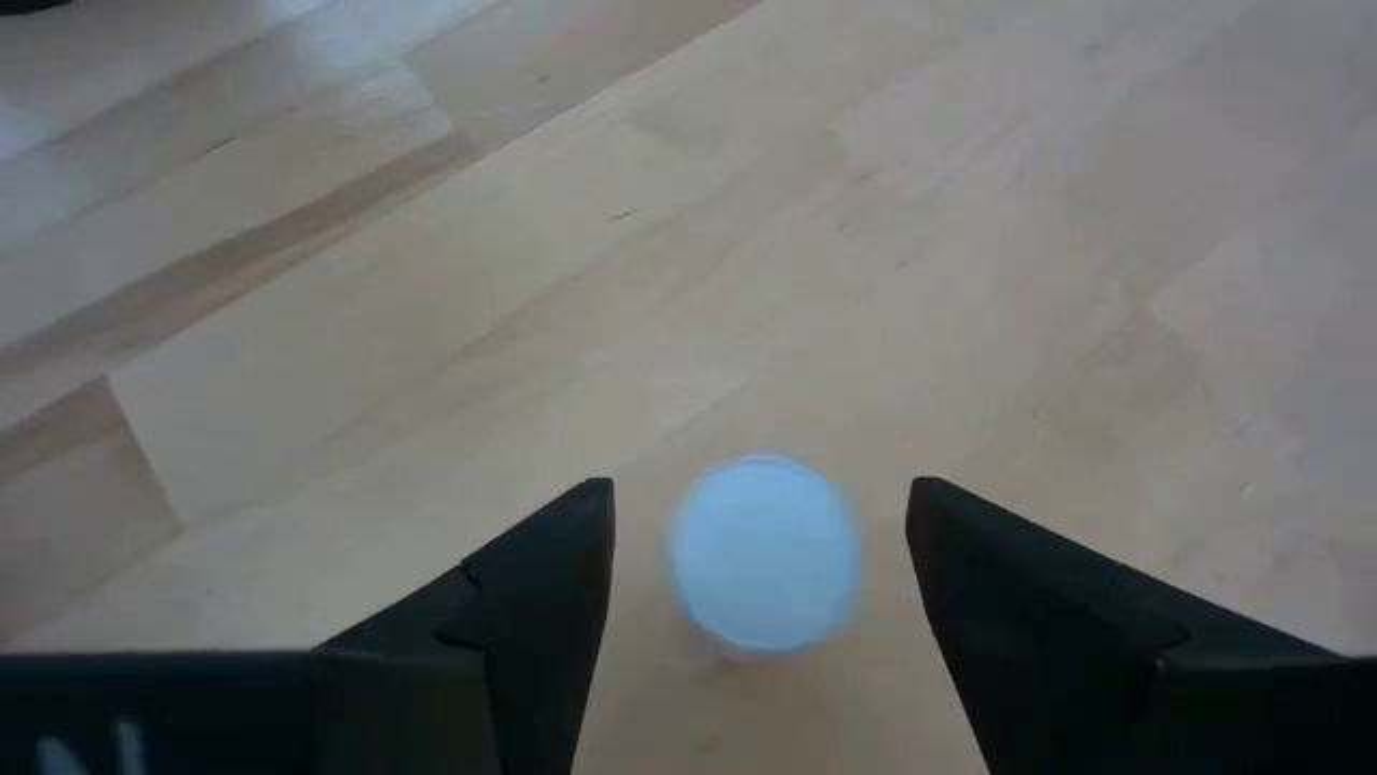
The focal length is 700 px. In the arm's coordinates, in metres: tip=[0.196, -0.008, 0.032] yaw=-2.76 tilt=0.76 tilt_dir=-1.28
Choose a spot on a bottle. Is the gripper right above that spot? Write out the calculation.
Bottle: pixel (764, 552)
Spot straight below the gripper: (759, 516)
Offset right in the picture ≈ -0.001 m
Offset up in the picture ≈ -0.008 m
Picture right, in the arm's axes = (cos(yaw), sin(yaw)) = (cos(-2.76), sin(-2.76)) = (-0.928, -0.372)
Picture up, in the arm's axes = (-sin(yaw), cos(yaw)) = (0.372, -0.928)
Move = offset right * picture right + offset up * picture up = -0.001 * (-0.928, -0.372) + (-0.008) * (0.372, -0.928) = (-0.002, 0.008) m
Target = tip + move = (0.196, -0.008) + (-0.002, 0.008) = (0.194, 0.000) m
Distance to move = sqrt((-0.002)^2 + 0.008^2) = 0.008 m
Lined up (within 0.02 m)? 0.008 < 0.02, so yes
